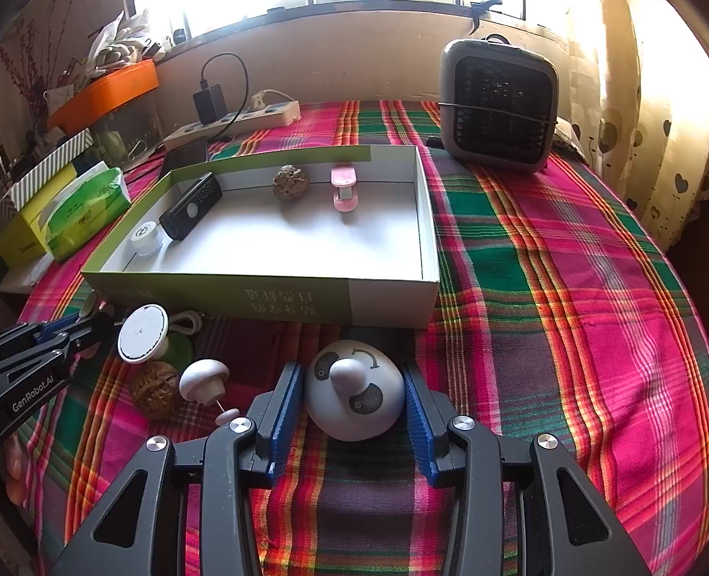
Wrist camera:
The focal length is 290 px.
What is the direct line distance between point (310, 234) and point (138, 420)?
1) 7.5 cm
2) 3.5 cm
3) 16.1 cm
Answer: 3
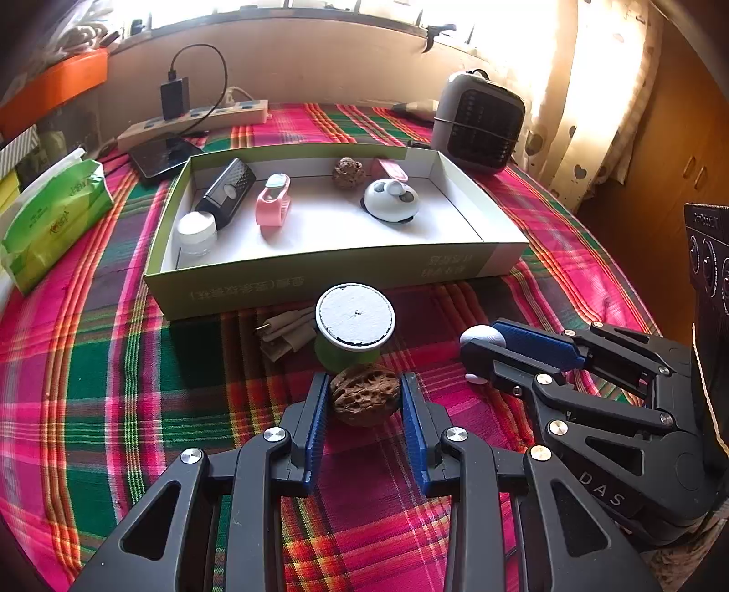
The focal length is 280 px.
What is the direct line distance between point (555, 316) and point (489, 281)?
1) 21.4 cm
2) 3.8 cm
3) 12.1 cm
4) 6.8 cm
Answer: 4
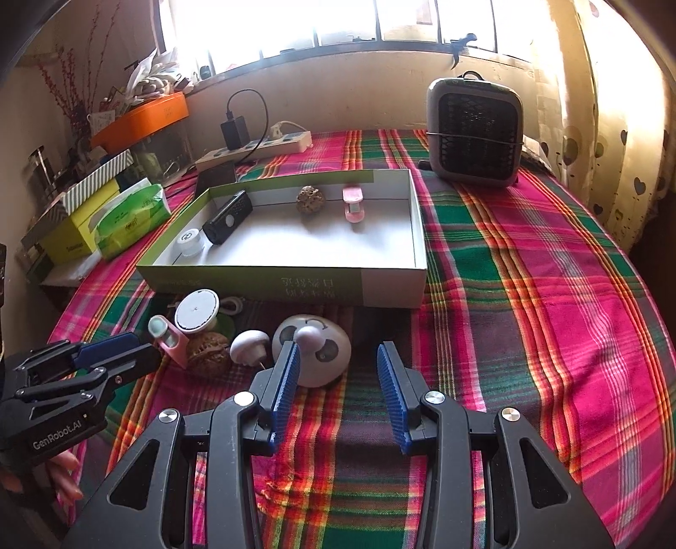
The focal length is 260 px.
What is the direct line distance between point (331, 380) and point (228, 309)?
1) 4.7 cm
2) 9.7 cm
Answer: 2
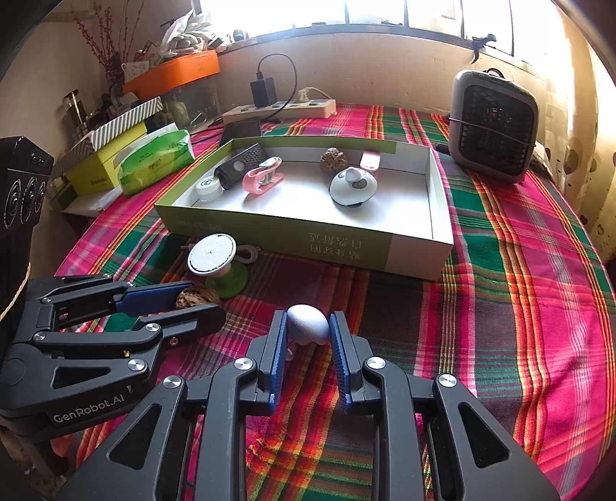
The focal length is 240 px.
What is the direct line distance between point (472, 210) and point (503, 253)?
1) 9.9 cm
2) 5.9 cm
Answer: 2
